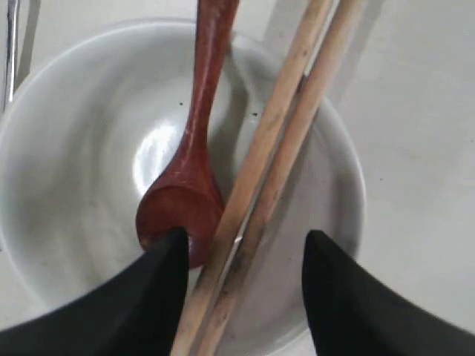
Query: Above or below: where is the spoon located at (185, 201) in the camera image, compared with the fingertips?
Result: Above
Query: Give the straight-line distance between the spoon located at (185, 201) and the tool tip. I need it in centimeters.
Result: 4.3 cm
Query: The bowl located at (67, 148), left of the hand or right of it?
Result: Left
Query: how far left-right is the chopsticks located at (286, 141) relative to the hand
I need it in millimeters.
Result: Right: 15 mm
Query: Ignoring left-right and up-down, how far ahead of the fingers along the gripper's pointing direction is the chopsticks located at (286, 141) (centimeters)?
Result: 1.8 cm
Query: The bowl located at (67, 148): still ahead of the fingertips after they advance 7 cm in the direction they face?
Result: No
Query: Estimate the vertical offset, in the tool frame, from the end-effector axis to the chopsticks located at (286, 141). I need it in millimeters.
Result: Up: 37 mm
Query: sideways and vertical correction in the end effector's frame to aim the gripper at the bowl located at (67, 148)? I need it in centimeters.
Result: Left: 6.9 cm and up: 2.8 cm
